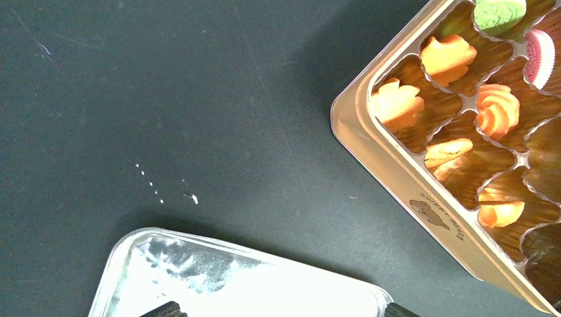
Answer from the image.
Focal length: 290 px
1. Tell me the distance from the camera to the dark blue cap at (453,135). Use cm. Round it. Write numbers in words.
No dark blue cap in view.
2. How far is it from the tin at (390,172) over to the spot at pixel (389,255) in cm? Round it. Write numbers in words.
Seven centimetres.
